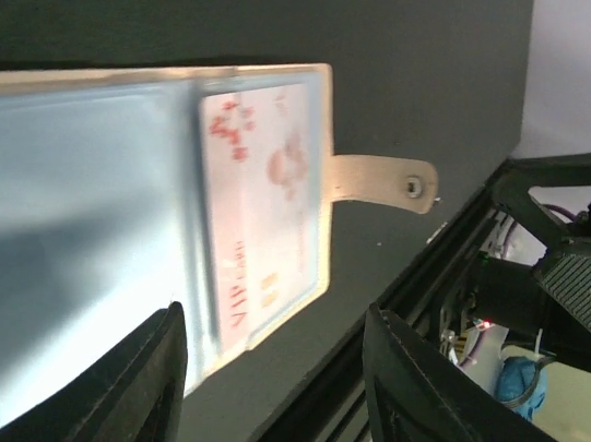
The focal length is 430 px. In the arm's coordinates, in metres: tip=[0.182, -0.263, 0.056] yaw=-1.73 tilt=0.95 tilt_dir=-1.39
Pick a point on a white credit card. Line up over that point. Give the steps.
White credit card: at (253, 130)
Spot straight below the gripper: (155, 283)
Offset right in the image ~ 0.041 m
Offset up in the image ~ 0.042 m
Image right, in the arm's axes = (cos(yaw), sin(yaw)) = (cos(-1.73), sin(-1.73)) = (-0.159, -0.987)
Image up, in the arm's axes = (-sin(yaw), cos(yaw)) = (0.987, -0.159)
Move = offset right * image right + offset up * image up = 0.041 * (-0.159, -0.987) + 0.042 * (0.987, -0.159) = (0.035, -0.047) m
Goal = tip + move = (0.182, -0.263) + (0.035, -0.047) = (0.217, -0.310) m
Distance to move = sqrt(0.035**2 + (-0.047)**2) = 0.059 m
Lined up before the move (within 0.02 m)? 0.059 >= 0.02, so no
